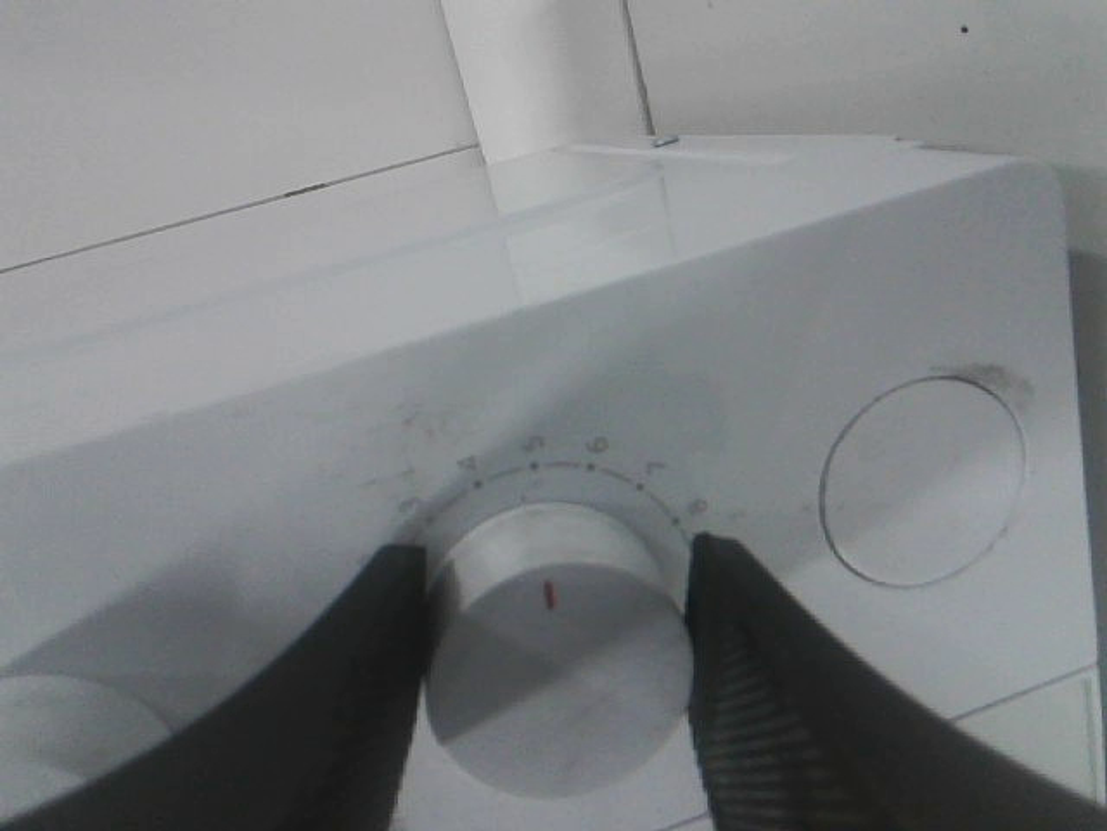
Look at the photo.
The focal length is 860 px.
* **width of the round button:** 0.035 metres.
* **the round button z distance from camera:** 0.137 metres.
